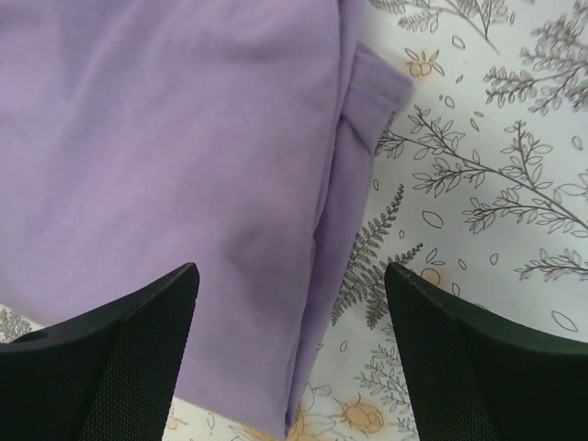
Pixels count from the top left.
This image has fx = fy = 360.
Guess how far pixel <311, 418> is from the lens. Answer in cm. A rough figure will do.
It's about 20 centimeters away.
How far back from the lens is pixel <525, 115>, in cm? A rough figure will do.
About 14 centimeters from the camera.
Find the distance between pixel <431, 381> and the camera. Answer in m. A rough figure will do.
I'd say 0.10 meters.
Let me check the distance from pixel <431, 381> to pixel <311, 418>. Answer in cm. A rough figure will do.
My estimate is 12 centimeters.
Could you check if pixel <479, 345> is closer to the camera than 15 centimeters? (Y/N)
Y
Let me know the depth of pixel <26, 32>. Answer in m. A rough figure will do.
Roughly 0.20 meters.
